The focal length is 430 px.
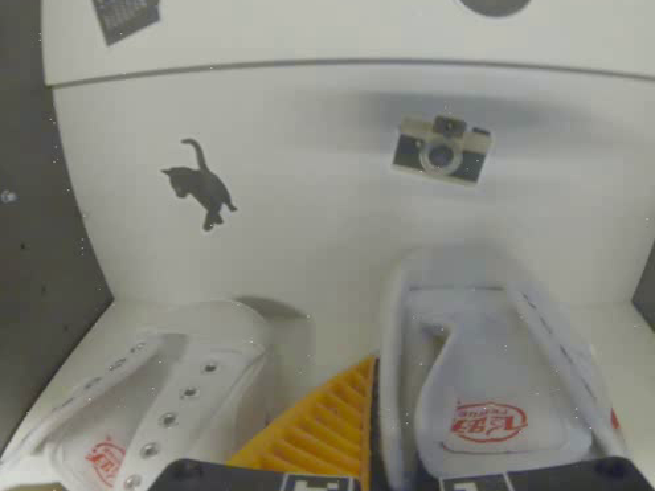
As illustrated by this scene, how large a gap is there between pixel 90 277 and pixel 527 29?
11.41 inches

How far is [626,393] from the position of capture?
0.578ft

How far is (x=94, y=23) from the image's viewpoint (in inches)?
6.70

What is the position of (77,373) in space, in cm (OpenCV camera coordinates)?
(-14.5, 8.7, 20.9)

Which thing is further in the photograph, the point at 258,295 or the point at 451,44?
the point at 258,295

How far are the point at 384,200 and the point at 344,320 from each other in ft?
0.292

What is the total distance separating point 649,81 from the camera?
0.154 meters

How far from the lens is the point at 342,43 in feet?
0.550

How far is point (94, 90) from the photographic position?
7.54 inches

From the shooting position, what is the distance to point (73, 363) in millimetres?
216

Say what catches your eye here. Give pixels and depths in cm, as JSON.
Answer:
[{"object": "cat", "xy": [203, 183], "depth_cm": 21.5}, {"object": "dark square", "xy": [125, 1], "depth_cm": 16.4}]

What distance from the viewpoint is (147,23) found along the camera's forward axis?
17.0 cm

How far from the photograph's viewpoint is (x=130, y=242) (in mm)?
244

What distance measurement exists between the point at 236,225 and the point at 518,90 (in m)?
0.160

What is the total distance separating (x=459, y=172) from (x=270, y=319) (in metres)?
0.145

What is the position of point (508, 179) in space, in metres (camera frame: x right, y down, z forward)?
(0.087, -0.036, 0.194)

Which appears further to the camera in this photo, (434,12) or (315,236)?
(315,236)
